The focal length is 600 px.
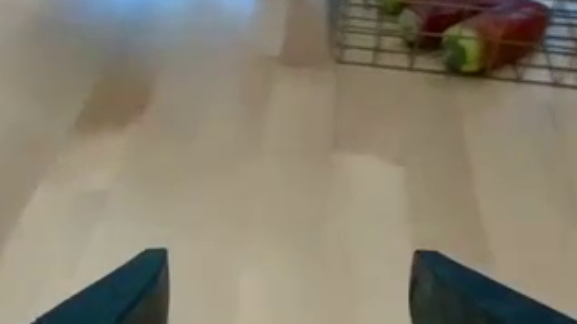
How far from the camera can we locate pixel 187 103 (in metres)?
0.438

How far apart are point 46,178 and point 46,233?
4.9cm

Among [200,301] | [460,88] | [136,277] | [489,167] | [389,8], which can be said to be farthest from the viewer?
[389,8]

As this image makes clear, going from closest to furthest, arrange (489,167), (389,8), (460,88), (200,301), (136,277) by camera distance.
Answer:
(136,277) → (200,301) → (489,167) → (460,88) → (389,8)

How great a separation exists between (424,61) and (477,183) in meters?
0.141

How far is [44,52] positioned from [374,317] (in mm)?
346

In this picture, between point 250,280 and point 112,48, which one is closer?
point 250,280

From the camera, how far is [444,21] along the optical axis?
49.9cm

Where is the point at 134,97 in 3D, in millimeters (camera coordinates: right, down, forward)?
(-116, -48, 439)

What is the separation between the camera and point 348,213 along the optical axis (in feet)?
1.196

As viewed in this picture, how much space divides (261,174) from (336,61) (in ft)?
0.484

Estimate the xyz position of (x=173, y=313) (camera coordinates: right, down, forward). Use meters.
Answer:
(-0.061, 0.079, 0.304)

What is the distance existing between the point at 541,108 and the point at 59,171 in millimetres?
346

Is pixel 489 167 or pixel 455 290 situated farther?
pixel 489 167

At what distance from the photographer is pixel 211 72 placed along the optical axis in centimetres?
46.8

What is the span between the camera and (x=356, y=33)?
0.521 metres

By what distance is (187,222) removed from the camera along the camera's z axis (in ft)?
1.153

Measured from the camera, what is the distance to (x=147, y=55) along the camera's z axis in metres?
0.482

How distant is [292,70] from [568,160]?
0.207 meters

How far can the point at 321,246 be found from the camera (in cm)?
34.4

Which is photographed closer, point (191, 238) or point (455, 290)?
point (455, 290)

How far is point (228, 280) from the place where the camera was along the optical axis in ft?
1.057

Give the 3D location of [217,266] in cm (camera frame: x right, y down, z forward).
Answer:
(-4.1, 5.8, 32.8)
